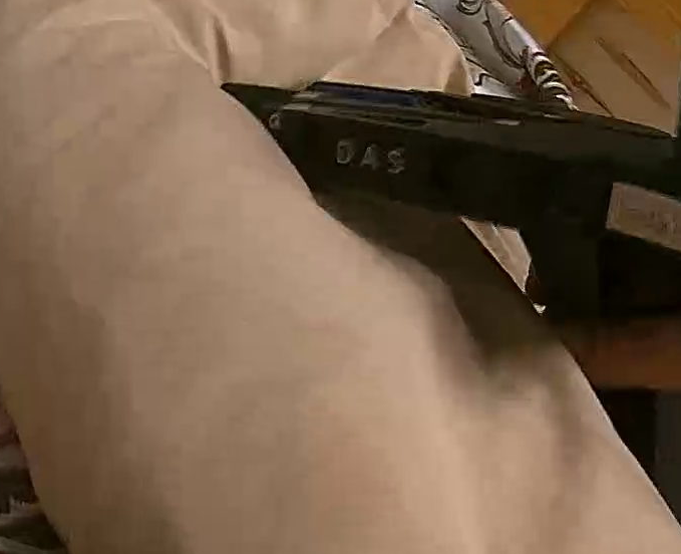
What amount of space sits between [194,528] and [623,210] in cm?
11.9

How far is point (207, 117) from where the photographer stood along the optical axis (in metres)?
0.176

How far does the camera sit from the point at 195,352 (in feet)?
0.432

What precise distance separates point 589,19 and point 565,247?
17.15 inches

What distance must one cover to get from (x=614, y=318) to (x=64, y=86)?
0.502ft

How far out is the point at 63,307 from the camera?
140 mm

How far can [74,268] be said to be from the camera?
0.470 feet

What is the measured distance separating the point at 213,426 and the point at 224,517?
17 mm

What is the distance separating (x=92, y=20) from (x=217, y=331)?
115 millimetres

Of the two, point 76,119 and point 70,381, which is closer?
point 70,381

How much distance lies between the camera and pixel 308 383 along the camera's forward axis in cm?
13.1

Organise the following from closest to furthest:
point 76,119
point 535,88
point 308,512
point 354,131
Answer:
point 308,512
point 76,119
point 354,131
point 535,88

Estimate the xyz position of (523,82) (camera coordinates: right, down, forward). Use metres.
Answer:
(0.104, -0.114, 0.411)

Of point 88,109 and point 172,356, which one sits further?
point 88,109

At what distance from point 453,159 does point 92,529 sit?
119 millimetres

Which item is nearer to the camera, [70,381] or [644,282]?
[70,381]

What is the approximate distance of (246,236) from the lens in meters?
0.152

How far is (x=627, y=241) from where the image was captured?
6.69 inches

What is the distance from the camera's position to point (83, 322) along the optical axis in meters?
0.137

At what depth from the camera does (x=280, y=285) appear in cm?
14.6

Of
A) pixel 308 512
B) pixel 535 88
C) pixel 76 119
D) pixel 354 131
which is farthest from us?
pixel 535 88

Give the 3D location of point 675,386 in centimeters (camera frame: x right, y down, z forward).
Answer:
(9.3, 2.7, 19.1)

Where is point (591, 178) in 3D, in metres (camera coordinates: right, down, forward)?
(0.058, -0.025, 0.168)
